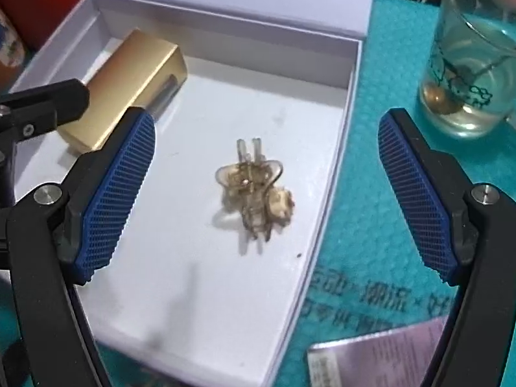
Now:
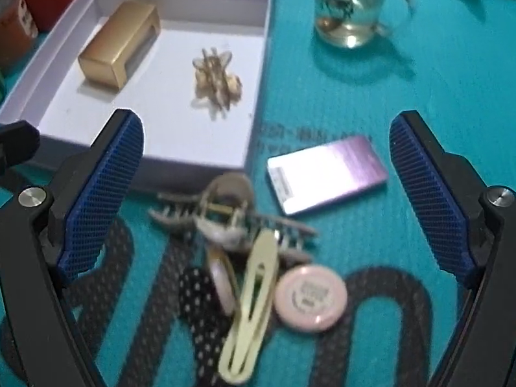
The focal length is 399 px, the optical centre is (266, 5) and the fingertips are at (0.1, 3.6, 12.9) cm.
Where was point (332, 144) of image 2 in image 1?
[411, 328]
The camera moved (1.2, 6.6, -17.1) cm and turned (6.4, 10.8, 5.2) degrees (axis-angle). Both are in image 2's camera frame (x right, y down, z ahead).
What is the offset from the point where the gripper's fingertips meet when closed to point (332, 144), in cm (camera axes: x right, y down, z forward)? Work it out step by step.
Same point in image 1: (411, 328)
Lens distortion: too large to triangulate
Estimated depth ≈ 31.6 cm
Right of the camera ≈ 5.5 cm
Down from the camera ≈ 11.7 cm
Offset = (right, down, depth) - fingertips = (5.5, 11.7, 31.6) - (0.1, 3.6, 12.9) = (5.4, 8.1, 18.7) cm
Between the fingers? no
